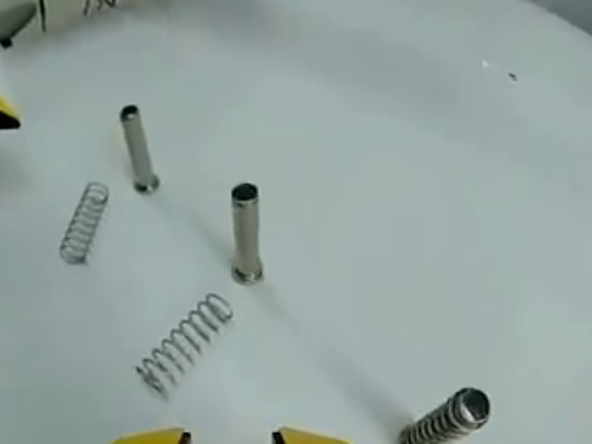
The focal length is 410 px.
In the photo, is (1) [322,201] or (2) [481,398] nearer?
(2) [481,398]

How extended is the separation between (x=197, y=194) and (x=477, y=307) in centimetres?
17.6

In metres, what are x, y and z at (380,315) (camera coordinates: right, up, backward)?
(0.043, -0.045, -0.197)

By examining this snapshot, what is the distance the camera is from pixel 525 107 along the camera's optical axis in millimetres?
370

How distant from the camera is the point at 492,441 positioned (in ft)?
0.509

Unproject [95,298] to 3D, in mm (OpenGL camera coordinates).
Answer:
(-102, -38, -189)

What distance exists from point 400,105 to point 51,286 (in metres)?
0.298

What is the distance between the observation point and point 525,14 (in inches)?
26.88

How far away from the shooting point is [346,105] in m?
0.327

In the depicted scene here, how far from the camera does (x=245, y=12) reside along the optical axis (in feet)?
1.568

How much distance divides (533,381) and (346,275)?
0.390 feet

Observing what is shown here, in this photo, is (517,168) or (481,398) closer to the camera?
(481,398)

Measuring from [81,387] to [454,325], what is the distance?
185 mm

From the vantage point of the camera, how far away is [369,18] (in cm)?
48.8

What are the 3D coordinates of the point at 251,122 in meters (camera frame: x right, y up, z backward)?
(-0.032, 0.075, -0.301)

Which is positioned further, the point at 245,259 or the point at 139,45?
the point at 139,45

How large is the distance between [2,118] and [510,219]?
34.3 cm

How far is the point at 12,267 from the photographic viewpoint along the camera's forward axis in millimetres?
195

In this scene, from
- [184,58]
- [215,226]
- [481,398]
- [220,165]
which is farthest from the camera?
[184,58]

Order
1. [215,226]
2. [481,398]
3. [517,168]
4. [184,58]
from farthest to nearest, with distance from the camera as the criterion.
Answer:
[184,58] → [517,168] → [215,226] → [481,398]

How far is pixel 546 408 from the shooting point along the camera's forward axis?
0.166m

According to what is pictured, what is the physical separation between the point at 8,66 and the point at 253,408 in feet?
1.582

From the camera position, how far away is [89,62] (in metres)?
0.375
